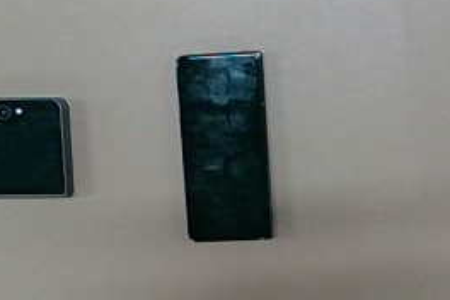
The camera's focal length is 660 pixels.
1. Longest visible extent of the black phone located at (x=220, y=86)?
about 157mm
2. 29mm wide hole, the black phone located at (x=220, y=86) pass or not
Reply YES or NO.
NO
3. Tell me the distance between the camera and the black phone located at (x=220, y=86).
about 541mm
